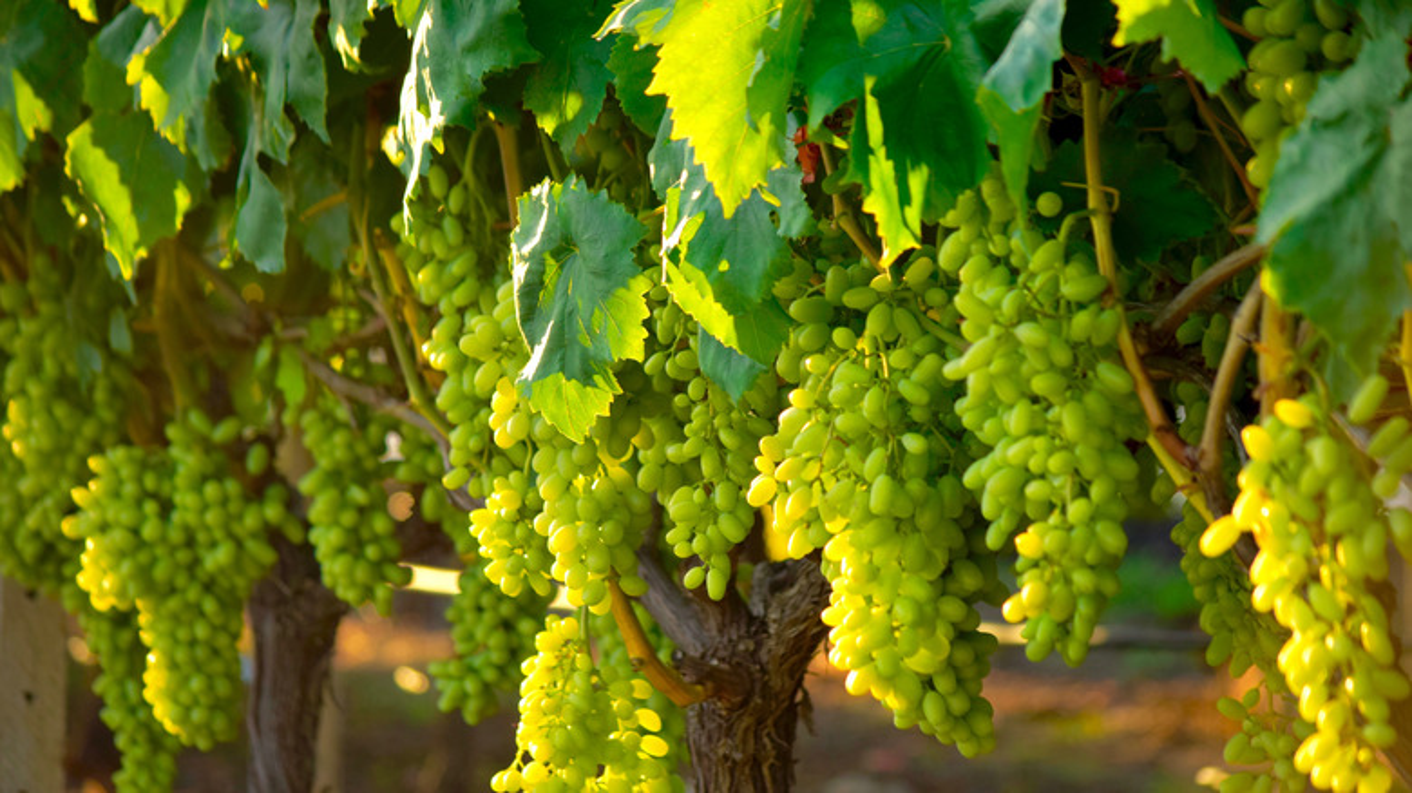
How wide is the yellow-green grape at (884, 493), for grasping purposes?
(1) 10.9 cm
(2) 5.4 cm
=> 1
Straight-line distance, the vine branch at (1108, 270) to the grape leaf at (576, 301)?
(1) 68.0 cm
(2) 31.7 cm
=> 2
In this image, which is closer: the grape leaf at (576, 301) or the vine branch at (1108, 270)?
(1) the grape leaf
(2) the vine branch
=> 2
